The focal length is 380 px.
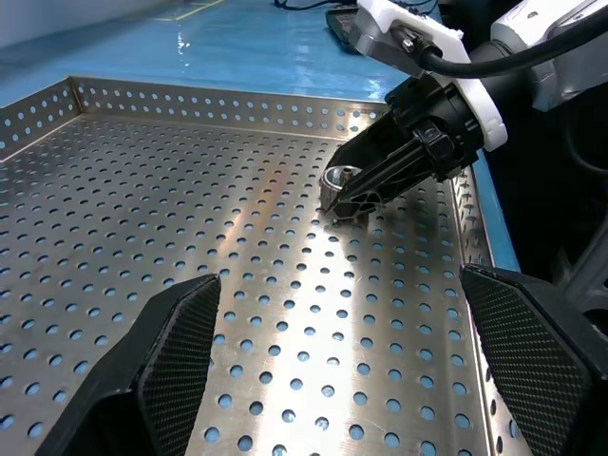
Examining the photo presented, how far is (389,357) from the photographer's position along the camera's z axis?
190mm

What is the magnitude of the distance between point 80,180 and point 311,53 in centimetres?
38.6

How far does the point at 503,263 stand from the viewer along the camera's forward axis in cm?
23.1

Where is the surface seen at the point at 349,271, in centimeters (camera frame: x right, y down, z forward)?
(2.7, 2.5, 23.1)

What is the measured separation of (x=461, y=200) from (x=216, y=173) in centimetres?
19.3

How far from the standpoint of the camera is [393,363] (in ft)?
0.616

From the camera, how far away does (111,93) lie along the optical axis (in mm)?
377

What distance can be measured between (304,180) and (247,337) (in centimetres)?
14.8

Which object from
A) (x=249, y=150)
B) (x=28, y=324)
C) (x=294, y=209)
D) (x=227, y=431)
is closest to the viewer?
(x=227, y=431)

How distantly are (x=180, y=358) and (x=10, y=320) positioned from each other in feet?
0.607

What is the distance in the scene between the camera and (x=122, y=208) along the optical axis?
274 mm

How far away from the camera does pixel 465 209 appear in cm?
26.5

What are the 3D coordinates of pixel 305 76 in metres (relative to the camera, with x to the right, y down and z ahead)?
(0.001, -0.199, 0.480)

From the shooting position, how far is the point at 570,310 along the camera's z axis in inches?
2.87

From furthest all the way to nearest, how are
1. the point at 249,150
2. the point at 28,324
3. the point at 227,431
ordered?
1. the point at 249,150
2. the point at 28,324
3. the point at 227,431

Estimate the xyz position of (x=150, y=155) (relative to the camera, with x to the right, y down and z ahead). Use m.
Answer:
(-0.137, -0.067, 0.331)

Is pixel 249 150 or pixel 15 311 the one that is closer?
pixel 15 311

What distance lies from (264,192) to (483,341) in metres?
0.215

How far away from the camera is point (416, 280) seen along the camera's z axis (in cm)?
22.6

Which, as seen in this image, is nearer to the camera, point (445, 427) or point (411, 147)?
point (445, 427)

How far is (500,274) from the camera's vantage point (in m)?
0.090

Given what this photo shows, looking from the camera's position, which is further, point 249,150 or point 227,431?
point 249,150

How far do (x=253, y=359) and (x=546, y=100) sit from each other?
0.223 meters
